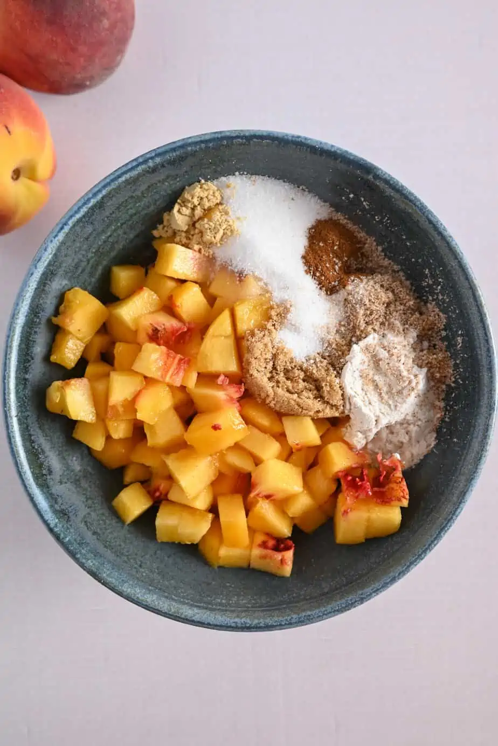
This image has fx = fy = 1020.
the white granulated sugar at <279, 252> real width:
4.9 centimeters
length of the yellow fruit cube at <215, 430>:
2.6 centimeters
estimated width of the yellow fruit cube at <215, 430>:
1.7 centimeters
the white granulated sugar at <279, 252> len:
8.3 centimeters
